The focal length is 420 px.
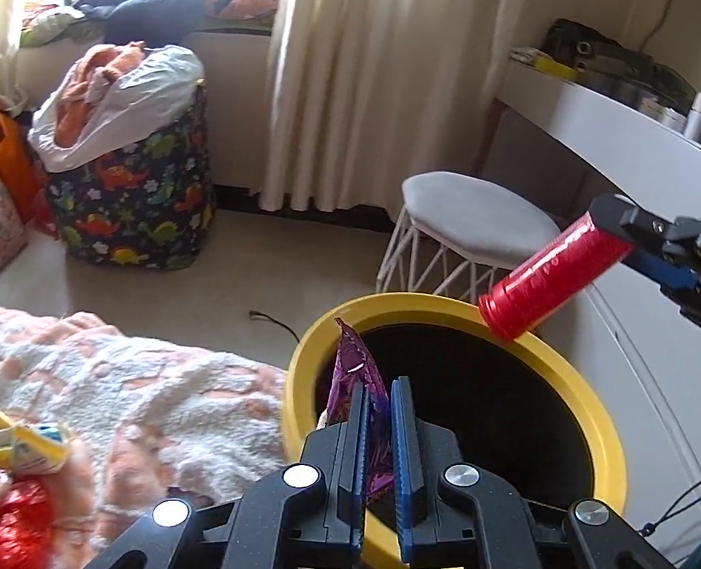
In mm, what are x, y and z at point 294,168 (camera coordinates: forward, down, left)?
(1226, -353, 171)

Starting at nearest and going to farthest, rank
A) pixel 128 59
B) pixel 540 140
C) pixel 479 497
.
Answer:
1. pixel 479 497
2. pixel 128 59
3. pixel 540 140

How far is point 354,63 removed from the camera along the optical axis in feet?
3.450

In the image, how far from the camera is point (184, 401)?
0.268 m

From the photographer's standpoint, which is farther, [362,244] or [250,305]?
[362,244]

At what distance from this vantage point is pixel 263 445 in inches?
10.60

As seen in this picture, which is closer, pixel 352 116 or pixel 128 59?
pixel 128 59

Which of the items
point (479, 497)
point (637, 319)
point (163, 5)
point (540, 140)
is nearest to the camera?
point (479, 497)

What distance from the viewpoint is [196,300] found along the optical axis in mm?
1079

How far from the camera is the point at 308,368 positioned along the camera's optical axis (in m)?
0.270

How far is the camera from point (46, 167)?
2.569ft

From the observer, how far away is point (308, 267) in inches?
50.16

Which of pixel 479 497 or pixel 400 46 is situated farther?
pixel 400 46

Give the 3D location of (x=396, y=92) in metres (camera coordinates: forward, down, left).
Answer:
(1.147, -0.577, -0.132)

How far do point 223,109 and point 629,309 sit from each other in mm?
1233

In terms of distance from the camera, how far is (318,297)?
117.9 centimetres

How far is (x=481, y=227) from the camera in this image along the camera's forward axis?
0.723 m

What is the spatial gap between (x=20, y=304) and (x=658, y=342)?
146.4 cm

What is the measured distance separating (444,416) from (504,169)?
1.125 metres

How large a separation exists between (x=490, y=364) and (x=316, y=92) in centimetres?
95.6

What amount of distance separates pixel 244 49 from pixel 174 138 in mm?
413

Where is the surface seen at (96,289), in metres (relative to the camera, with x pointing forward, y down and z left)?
(1.027, 0.010, 0.723)

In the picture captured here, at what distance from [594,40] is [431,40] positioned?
19.43 inches
